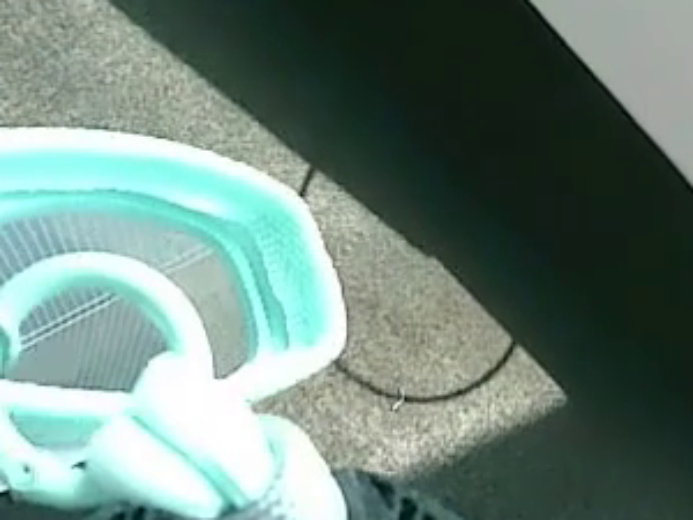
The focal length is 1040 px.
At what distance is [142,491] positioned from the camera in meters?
0.101

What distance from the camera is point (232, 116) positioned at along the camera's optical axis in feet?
1.255

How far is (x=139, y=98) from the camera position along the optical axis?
372 mm

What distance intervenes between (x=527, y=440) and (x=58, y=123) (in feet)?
0.659

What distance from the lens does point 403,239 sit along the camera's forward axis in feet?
1.283

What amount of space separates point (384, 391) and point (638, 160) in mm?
157

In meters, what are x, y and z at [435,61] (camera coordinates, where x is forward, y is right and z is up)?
(0.421, 0.035, 0.078)

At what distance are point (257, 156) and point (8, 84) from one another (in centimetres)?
8.7

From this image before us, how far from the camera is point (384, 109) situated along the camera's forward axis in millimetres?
406

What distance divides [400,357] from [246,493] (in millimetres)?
272

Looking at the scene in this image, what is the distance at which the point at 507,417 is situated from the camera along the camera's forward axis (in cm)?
38.3

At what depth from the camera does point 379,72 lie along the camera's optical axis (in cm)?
41.1

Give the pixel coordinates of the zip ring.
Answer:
[93, 329]

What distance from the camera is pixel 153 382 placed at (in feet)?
0.342

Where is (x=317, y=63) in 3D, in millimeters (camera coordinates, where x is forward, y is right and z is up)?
(402, -11, 74)
